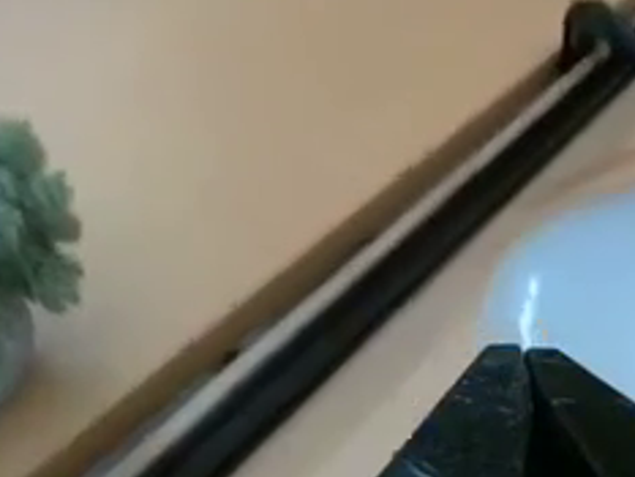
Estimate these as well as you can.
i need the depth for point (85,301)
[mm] 474 mm.
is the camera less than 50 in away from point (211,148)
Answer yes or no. Yes.
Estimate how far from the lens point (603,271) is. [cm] 19.7 cm.
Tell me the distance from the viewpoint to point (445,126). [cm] 57.7 cm.
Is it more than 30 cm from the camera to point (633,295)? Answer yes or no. No.
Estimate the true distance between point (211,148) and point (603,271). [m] 0.417 m.
